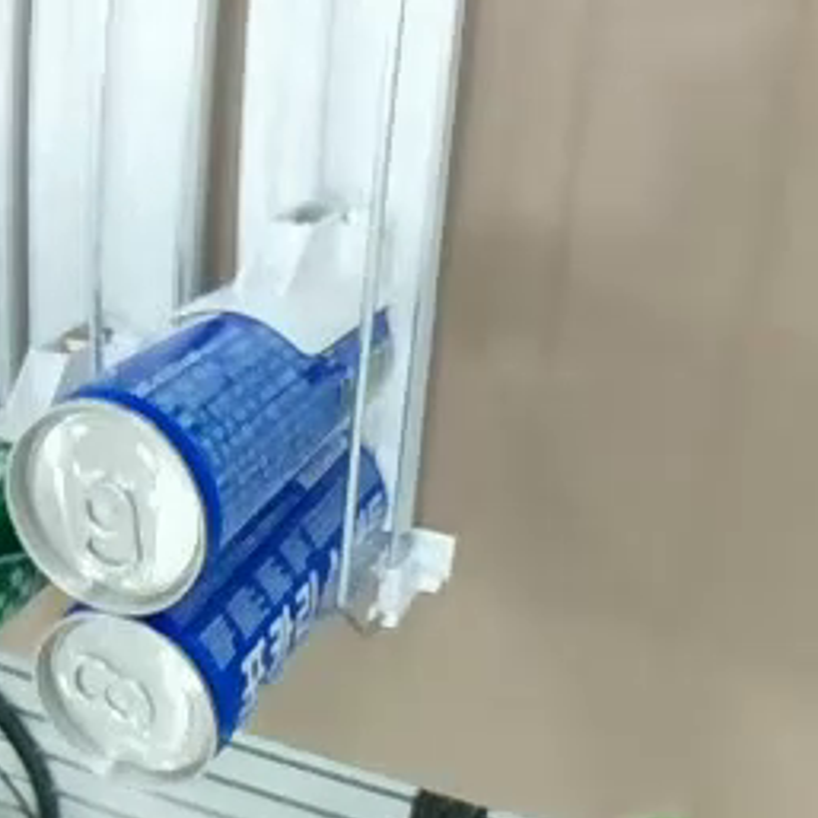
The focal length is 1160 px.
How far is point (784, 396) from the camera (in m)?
0.331
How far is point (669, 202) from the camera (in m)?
0.316
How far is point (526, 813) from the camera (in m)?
0.433
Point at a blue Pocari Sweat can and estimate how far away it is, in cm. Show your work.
Pixel: (148, 469)
Edges: (118, 366), (262, 510)
Size in the image = √((262 − 118)² + (510 − 366)²) = 204 px
True size ≈ 4.6 cm
Distance from the camera = focal length × true size ÷ size in the image = 1160 × 4.6 ÷ 204 = 26.2 cm
